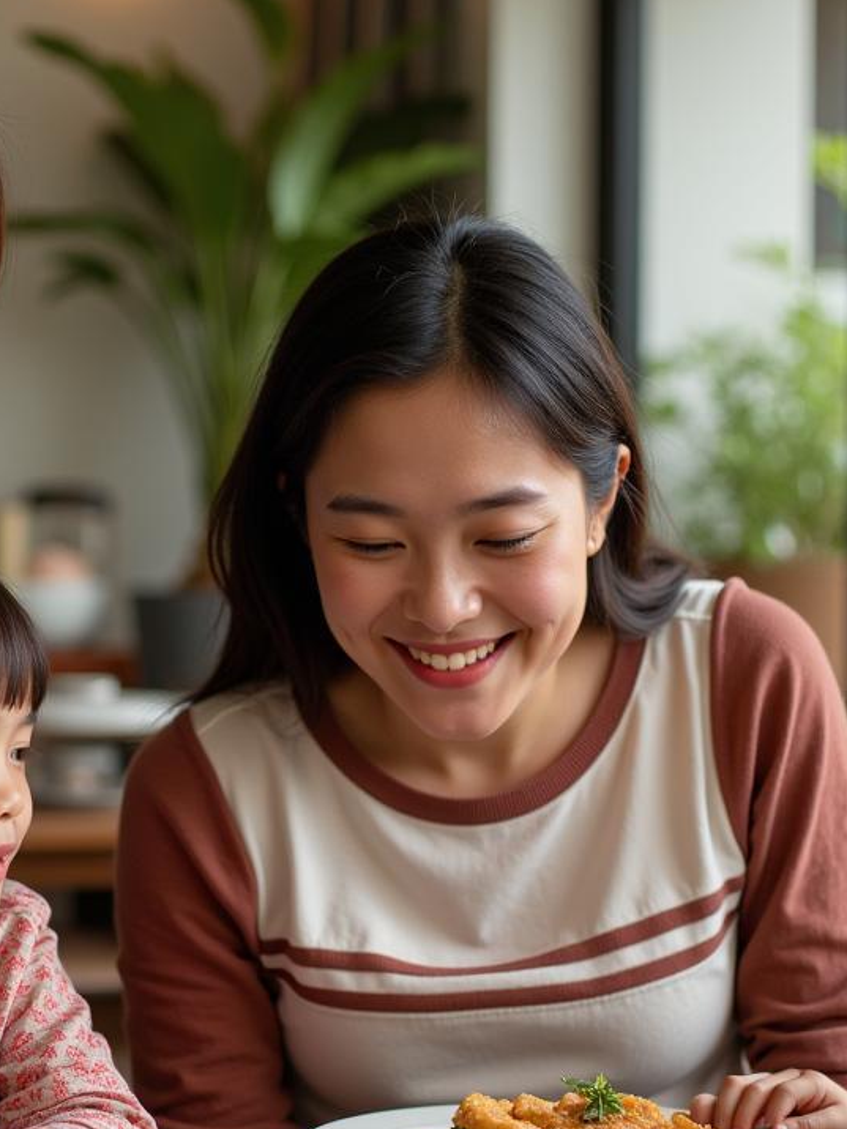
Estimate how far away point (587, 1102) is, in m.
1.424
